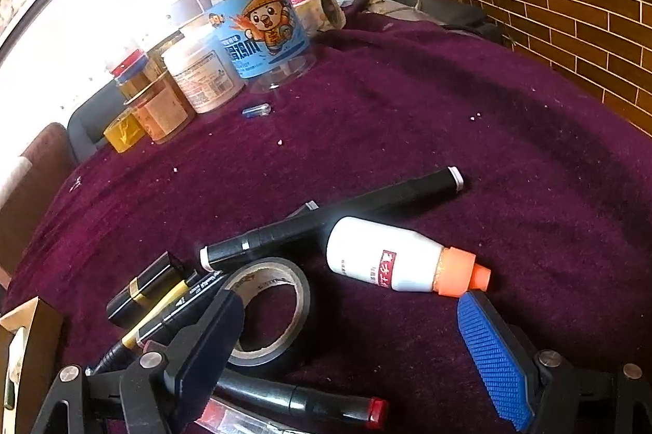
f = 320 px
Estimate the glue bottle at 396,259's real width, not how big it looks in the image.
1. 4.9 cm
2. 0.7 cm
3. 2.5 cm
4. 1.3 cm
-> 3. 2.5 cm
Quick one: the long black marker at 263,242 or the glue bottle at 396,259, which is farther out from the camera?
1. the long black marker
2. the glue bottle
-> 1. the long black marker
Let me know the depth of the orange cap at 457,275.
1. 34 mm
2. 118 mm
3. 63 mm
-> 2. 118 mm
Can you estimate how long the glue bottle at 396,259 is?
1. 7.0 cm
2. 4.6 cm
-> 1. 7.0 cm
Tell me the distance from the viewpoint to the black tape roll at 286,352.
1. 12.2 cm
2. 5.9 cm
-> 1. 12.2 cm
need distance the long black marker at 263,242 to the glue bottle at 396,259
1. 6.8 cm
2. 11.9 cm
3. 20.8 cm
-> 1. 6.8 cm
